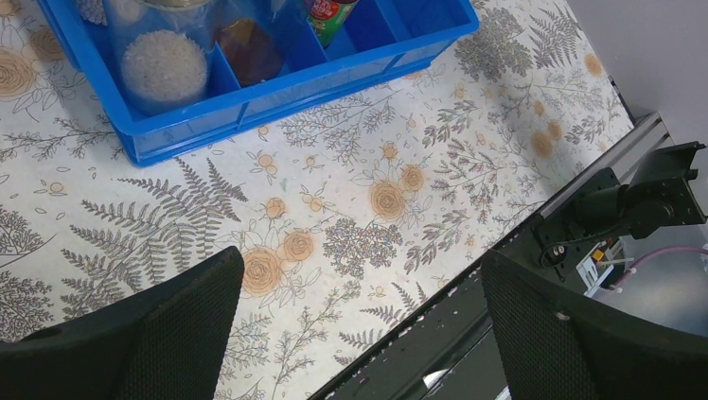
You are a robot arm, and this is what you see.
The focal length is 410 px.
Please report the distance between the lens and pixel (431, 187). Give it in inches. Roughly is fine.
17 inches
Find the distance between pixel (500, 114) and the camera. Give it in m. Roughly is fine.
0.52 meters
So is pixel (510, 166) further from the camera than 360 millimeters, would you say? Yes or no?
yes
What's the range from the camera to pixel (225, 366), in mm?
321 millimeters
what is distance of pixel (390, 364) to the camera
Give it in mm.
377 millimeters
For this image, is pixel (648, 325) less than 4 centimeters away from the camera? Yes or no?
no
